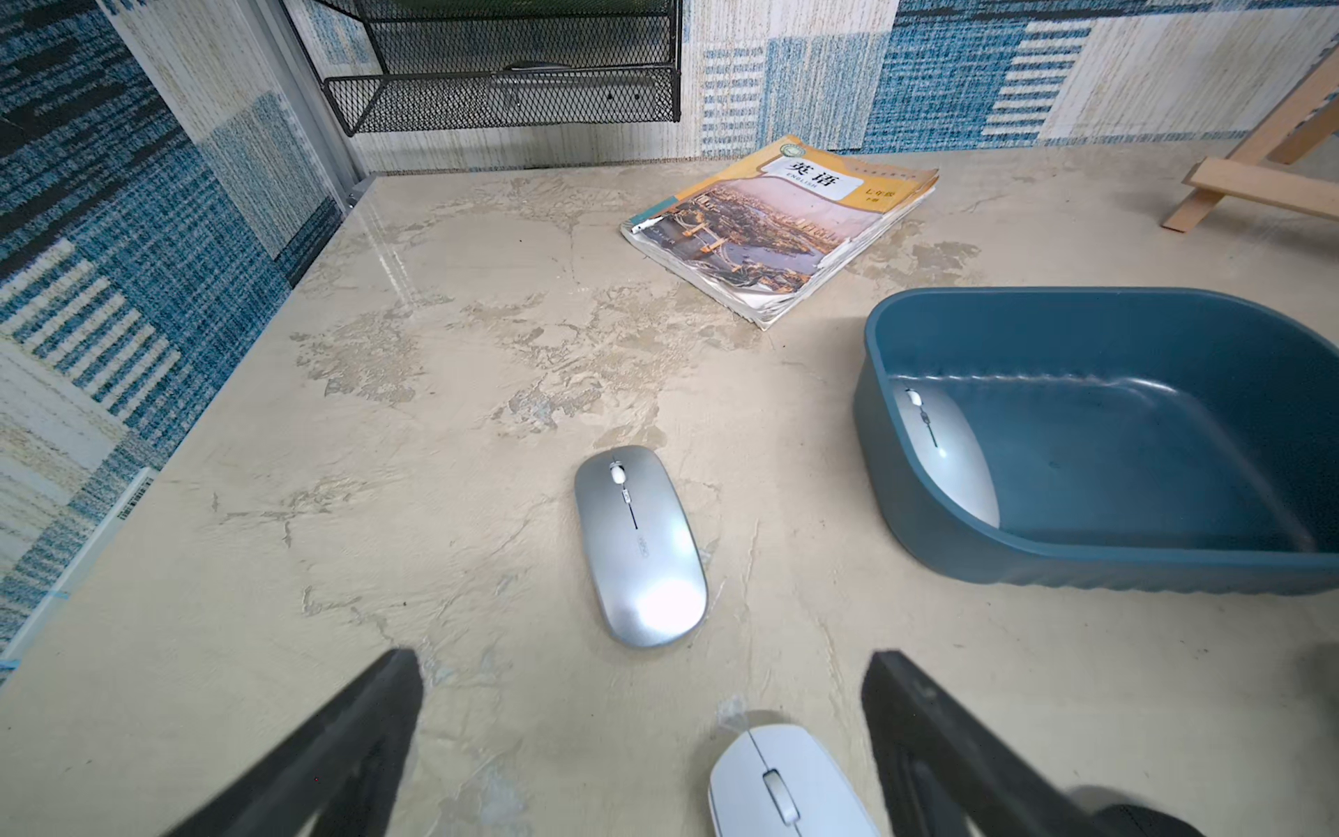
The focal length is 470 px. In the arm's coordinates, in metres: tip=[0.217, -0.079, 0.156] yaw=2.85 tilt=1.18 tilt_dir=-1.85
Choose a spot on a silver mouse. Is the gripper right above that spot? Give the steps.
Silver mouse: at (946, 446)
Going straight down, the gripper lands at: (655, 759)
Offset right in the image ≈ 0.163 m
Offset up in the image ≈ 0.129 m
Image right, in the arm's axes = (cos(yaw), sin(yaw)) = (cos(2.85), sin(2.85)) = (-0.958, 0.287)
Image up, in the arm's axes = (-sin(yaw), cos(yaw)) = (-0.287, -0.958)
Move = offset right · image right + offset up · image up = 0.163 · (-0.958, 0.287) + 0.129 · (-0.287, -0.958) = (-0.193, -0.077) m
Target = tip + move = (0.217, -0.079) + (-0.193, -0.077) = (0.024, -0.156) m
Length of the move = √((-0.193)² + (-0.077)²) = 0.208 m
Lined up (within 0.02 m)? 0.208 ≥ 0.02, so no
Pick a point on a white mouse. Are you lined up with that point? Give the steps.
White mouse: at (778, 792)
Going straight down, the gripper lands at: (655, 759)
Offset right in the image ≈ 0.047 m
Offset up in the image ≈ -0.012 m
Image right, in the arm's axes = (cos(yaw), sin(yaw)) = (cos(2.85), sin(2.85)) = (-0.958, 0.287)
Image up, in the arm's axes = (-sin(yaw), cos(yaw)) = (-0.287, -0.958)
Move = offset right · image right + offset up · image up = 0.047 · (-0.958, 0.287) + (-0.012) · (-0.287, -0.958) = (-0.042, 0.025) m
Target = tip + move = (0.217, -0.079) + (-0.042, 0.025) = (0.175, -0.054) m
Length of the move = √((-0.042)² + 0.025²) = 0.049 m
Lined up (within 0.02 m)? 0.049 ≥ 0.02, so no
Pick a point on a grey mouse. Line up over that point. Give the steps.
Grey mouse: at (648, 577)
Going straight down, the gripper lands at: (655, 759)
Offset right in the image ≈ -0.002 m
Offset up in the image ≈ 0.067 m
Image right, in the arm's axes = (cos(yaw), sin(yaw)) = (cos(2.85), sin(2.85)) = (-0.958, 0.287)
Image up, in the arm's axes = (-sin(yaw), cos(yaw)) = (-0.287, -0.958)
Move = offset right · image right + offset up · image up = -0.002 · (-0.958, 0.287) + 0.067 · (-0.287, -0.958) = (-0.017, -0.065) m
Target = tip + move = (0.217, -0.079) + (-0.017, -0.065) = (0.200, -0.144) m
Length of the move = √((-0.017)² + (-0.065)²) = 0.067 m
Already lined up (within 0.02 m)? 0.067 ≥ 0.02, so no
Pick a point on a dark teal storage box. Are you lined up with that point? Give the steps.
Dark teal storage box: at (1151, 408)
Going straight down, the gripper lands at: (655, 759)
Offset right in the image ≈ 0.318 m
Offset up in the image ≈ 0.169 m
Image right, in the arm's axes = (cos(yaw), sin(yaw)) = (cos(2.85), sin(2.85)) = (-0.958, 0.287)
Image up, in the arm's axes = (-sin(yaw), cos(yaw)) = (-0.287, -0.958)
Move = offset right · image right + offset up · image up = 0.318 · (-0.958, 0.287) + 0.169 · (-0.287, -0.958) = (-0.353, -0.071) m
Target = tip + move = (0.217, -0.079) + (-0.353, -0.071) = (-0.136, -0.150) m
Length of the move = √((-0.353)² + (-0.071)²) = 0.360 m
Lined up (within 0.02 m)? 0.360 ≥ 0.02, so no
